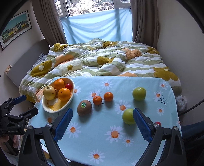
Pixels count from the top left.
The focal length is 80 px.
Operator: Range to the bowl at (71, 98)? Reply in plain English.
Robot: About 0.296 meters from the camera.
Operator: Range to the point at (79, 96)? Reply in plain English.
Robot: About 0.341 meters from the camera.
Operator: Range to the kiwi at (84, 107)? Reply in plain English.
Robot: About 0.267 meters from the camera.
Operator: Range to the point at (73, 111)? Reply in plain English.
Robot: About 0.297 meters from the camera.
